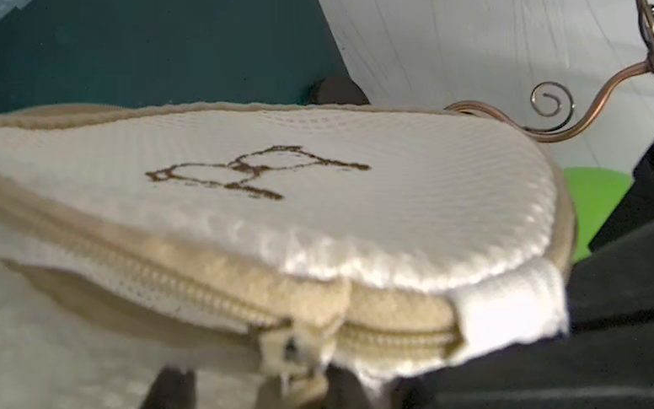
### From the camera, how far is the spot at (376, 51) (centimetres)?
roughly 75.5cm

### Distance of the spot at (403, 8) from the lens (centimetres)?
roughly 71.7cm

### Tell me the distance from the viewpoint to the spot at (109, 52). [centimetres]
roughly 43.7cm

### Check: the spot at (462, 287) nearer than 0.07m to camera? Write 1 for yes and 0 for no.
0

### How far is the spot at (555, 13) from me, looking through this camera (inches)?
roughly 25.0in

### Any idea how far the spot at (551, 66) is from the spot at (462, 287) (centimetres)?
roughly 62.8cm

